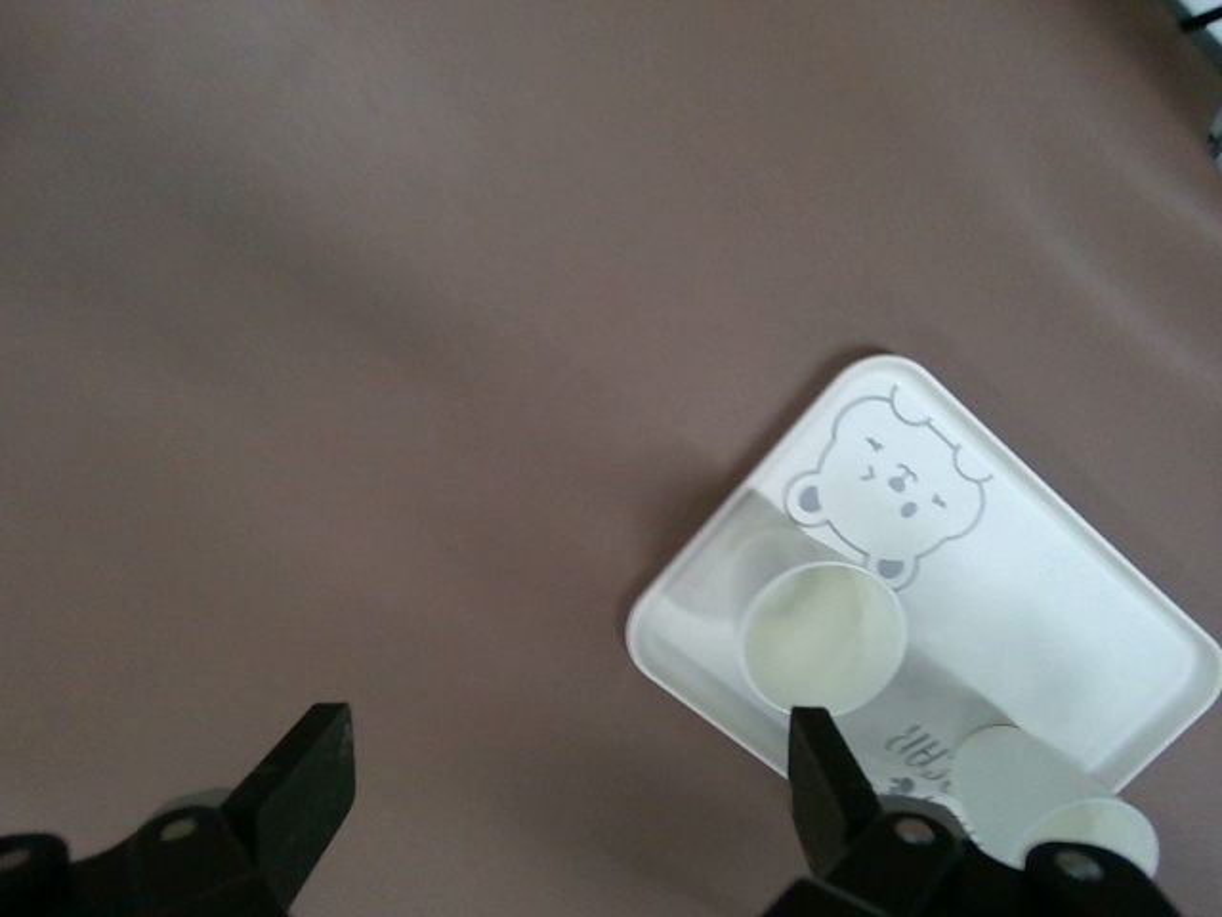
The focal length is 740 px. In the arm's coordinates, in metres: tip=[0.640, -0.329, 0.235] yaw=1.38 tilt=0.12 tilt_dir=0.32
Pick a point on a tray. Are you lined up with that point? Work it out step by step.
Tray: at (1041, 631)
Where the gripper would land: (570, 496)
Offset right in the image ~ 0.271 m
Offset up in the image ~ -0.090 m
Image right, in the arm's axes = (cos(yaw), sin(yaw)) = (cos(1.38), sin(1.38)) = (0.190, 0.982)
Image up, in the arm's axes = (-sin(yaw), cos(yaw)) = (-0.982, 0.190)
Move = offset right * image right + offset up * image up = 0.271 * (0.190, 0.982) + (-0.090) * (-0.982, 0.190) = (0.140, 0.249) m
Target = tip + move = (0.640, -0.329) + (0.140, 0.249) = (0.780, -0.080) m
Distance to move = sqrt(0.140**2 + 0.249**2) = 0.286 m
Lined up (within 0.02 m)? 0.286 >= 0.02, so no
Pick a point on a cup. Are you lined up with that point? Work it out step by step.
Cup: at (1024, 797)
Where the gripper would land: (570, 496)
Offset right in the image ~ 0.225 m
Offset up in the image ~ -0.150 m
Image right, in the arm's axes = (cos(yaw), sin(yaw)) = (cos(1.38), sin(1.38)) = (0.190, 0.982)
Image up, in the arm's axes = (-sin(yaw), cos(yaw)) = (-0.982, 0.190)
Move = offset right * image right + offset up * image up = 0.225 * (0.190, 0.982) + (-0.150) * (-0.982, 0.190) = (0.190, 0.192) m
Target = tip + move = (0.640, -0.329) + (0.190, 0.192) = (0.830, -0.137) m
Distance to move = sqrt(0.190**2 + 0.192**2) = 0.270 m
Lined up (within 0.02 m)? 0.270 >= 0.02, so no
